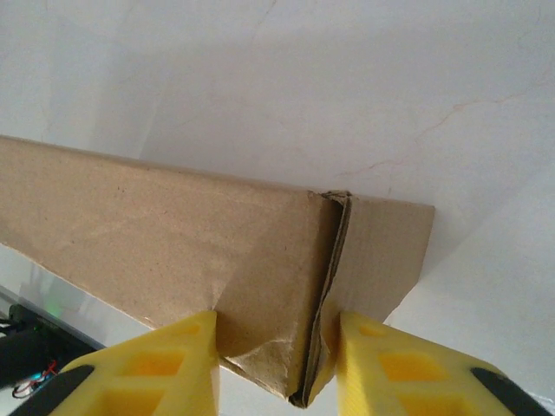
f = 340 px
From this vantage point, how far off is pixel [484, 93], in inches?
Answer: 7.5 in from the camera.
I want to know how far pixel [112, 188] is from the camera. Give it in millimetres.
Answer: Pixel [112, 188] sits about 116 mm away.
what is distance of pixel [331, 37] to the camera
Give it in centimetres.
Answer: Estimated at 23.9 cm.
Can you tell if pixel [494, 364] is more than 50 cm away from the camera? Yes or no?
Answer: no
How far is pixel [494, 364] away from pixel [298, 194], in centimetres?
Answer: They're about 18.7 cm apart.
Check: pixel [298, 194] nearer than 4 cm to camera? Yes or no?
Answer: no
